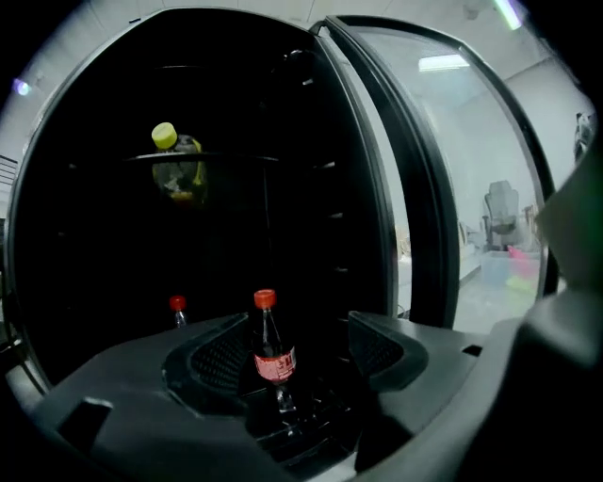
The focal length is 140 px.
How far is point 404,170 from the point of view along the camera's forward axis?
0.372ft

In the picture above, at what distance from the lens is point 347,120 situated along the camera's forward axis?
0.138 m

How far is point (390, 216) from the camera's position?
132 millimetres

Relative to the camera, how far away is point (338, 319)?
0.186 meters

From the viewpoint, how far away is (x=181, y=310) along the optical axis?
19.7 cm

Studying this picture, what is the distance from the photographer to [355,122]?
13.0cm

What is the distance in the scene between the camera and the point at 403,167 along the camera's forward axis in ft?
0.372

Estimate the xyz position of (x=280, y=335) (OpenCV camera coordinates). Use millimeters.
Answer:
(-27, 122, 165)

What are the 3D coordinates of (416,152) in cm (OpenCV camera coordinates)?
(10.6, -8.4, 9.6)

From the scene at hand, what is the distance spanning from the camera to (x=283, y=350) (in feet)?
0.520

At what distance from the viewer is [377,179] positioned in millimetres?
129

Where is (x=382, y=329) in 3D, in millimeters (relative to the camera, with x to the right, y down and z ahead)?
(40, 43, 58)
